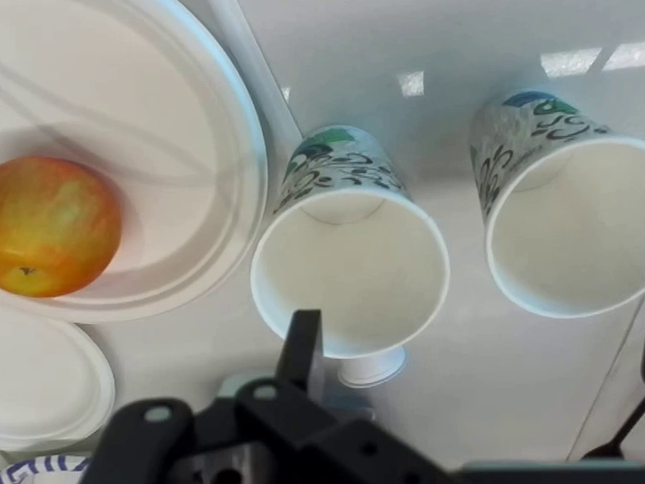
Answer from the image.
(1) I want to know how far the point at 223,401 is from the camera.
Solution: about 122 mm
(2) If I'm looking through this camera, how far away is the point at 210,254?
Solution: about 378 mm
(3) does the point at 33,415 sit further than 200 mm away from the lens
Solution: yes
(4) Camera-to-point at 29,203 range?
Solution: about 319 mm
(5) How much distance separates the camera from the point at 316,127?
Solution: about 344 mm
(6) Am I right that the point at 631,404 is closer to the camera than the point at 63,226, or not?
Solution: no
